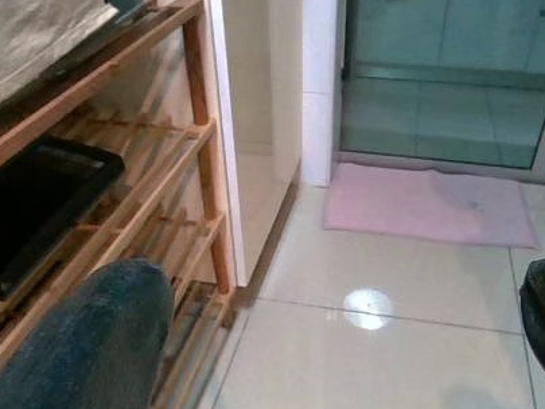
Q: Camera-to-spot at pixel (x=222, y=276) range?
A: 1.009 m.
Q: Next, the distance between the spot at pixel (x=403, y=303) and the spot at pixel (x=180, y=73).
A: 0.636 m.
Q: Which one's further back, the spot at pixel (x=214, y=154) or the spot at pixel (x=82, y=20)?
A: The spot at pixel (x=214, y=154).
Q: Measure the spot at pixel (x=214, y=154) to the spot at pixel (x=82, y=20), straight line.
A: 0.381 m.
Q: Pick the nearer of the spot at pixel (x=121, y=163) and the spot at pixel (x=403, y=303).
A: The spot at pixel (x=121, y=163).
Q: Work out which of the spot at pixel (x=463, y=335) and the spot at pixel (x=180, y=73) is closer to the camera.
A: The spot at pixel (x=180, y=73).
